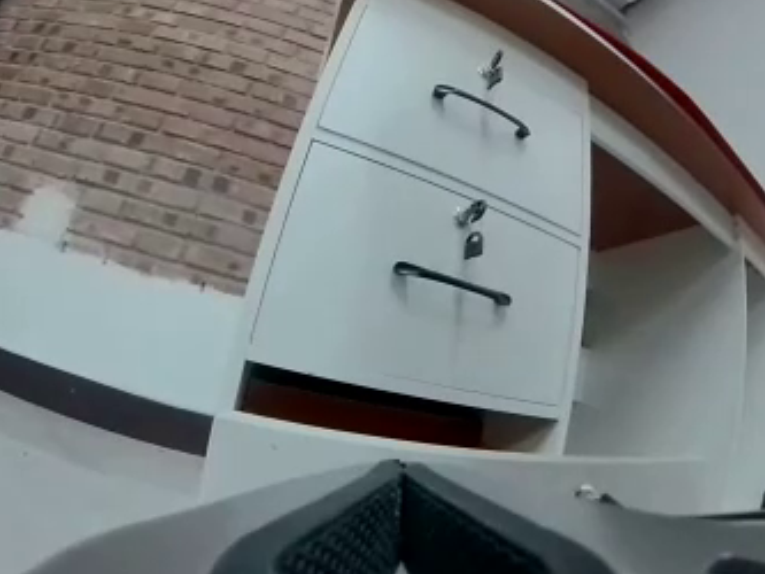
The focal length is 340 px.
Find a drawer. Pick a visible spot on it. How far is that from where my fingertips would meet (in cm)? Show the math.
Where the fingertips would meet: at (418, 452), depth ~ 11.0 cm
Drawer: at (338, 315), depth ~ 26.2 cm
Ahead = object depth - fingertip depth = 26.2 - 11.0 = 15.2 cm
Right of the fingertips ~ -5.1 cm
Down from the fingertips ~ -3.7 cm
Straight-line distance = sqrt(ahead**2 + right**2 + down**2) = sqrt(15.2**2 + (-5.1)**2 + (-3.7)**2) = 16.5 cm
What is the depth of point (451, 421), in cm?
31.6
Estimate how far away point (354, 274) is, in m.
0.27
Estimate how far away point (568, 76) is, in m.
0.40
